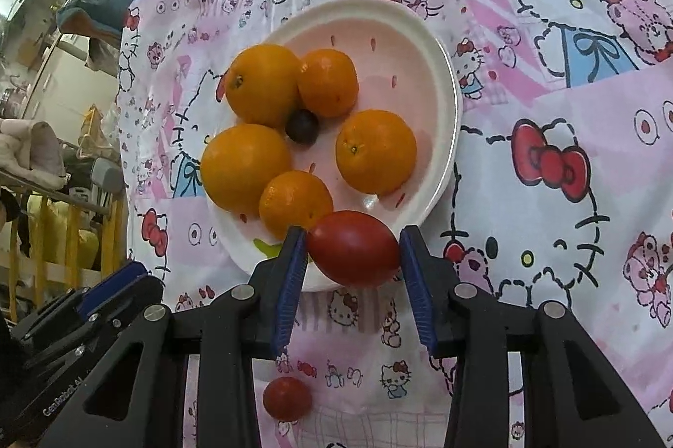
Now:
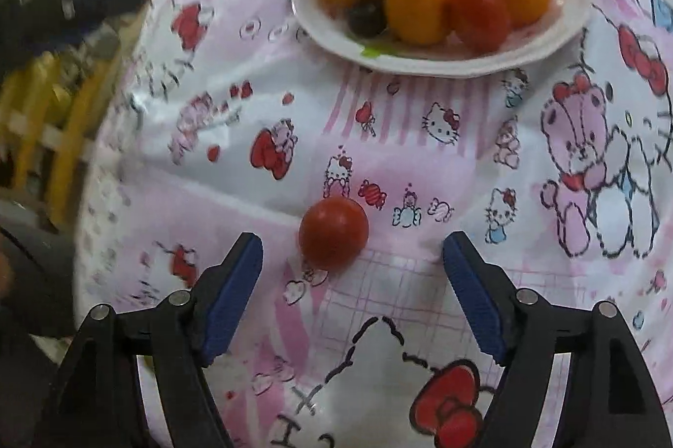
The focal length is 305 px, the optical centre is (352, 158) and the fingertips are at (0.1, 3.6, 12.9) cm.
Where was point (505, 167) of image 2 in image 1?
[388, 347]
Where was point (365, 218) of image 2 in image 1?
[304, 387]
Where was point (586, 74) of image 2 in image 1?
[457, 242]
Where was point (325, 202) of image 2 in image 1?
[274, 382]
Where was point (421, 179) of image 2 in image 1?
[335, 356]
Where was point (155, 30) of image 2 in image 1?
[133, 233]
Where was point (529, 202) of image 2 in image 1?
[421, 366]
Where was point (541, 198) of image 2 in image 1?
[430, 362]
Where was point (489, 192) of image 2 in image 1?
[380, 367]
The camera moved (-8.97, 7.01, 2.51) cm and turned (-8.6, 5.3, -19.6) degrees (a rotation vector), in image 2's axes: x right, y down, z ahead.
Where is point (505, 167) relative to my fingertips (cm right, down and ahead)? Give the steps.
Match in image 1: (388, 347)
Lens distortion: too large to triangulate
Depth by eye ~ 12.3 cm
Right of the camera ~ 6.8 cm
Down from the camera ~ 0.4 cm
From the fingertips = (right, down, depth) - fingertips = (6.8, 0.4, 12.3) - (0.1, 3.6, 12.9) = (6.7, -3.2, -0.6) cm
Between the fingers? no
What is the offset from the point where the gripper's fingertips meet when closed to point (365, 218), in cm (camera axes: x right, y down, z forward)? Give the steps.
Match in image 1: (304, 387)
Lens distortion: too large to triangulate
Depth by eye ~ 13.1 cm
Right of the camera = (x - centre x) * depth / focal length = (365 - 352) * 13.1 / 305 = 0.6 cm
Down from the camera = (y - centre y) * depth / focal length = (218 - 158) * 13.1 / 305 = 2.6 cm
From the fingertips = (right, down, depth) - fingertips = (0.6, 2.6, 13.1) - (0.1, 3.6, 12.9) = (0.5, -1.0, 0.2) cm
Between the fingers? yes
